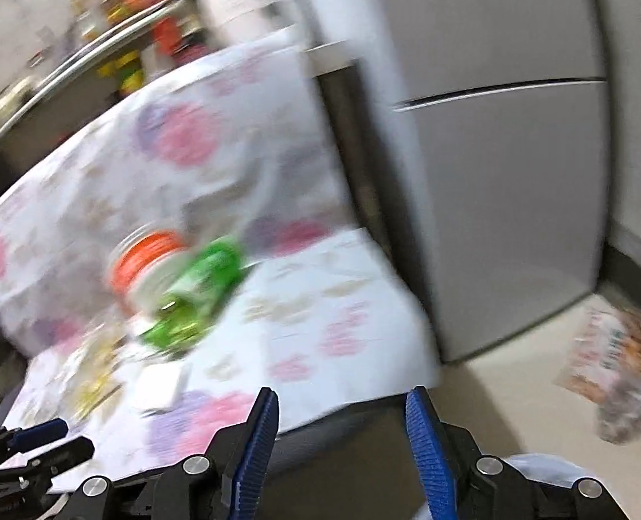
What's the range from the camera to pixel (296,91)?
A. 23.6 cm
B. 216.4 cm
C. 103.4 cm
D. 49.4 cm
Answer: D. 49.4 cm
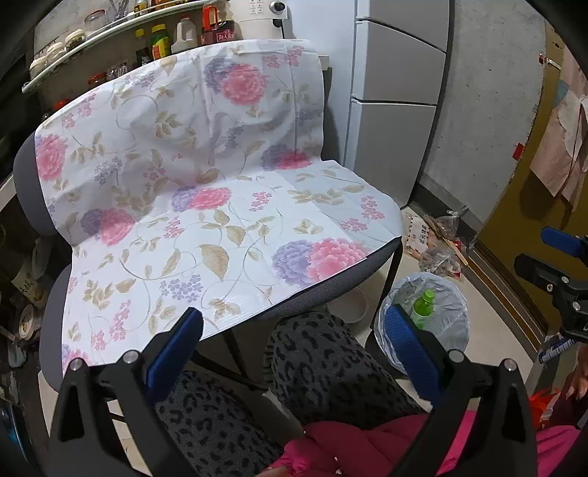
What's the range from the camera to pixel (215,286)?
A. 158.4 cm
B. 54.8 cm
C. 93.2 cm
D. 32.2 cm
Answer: D. 32.2 cm
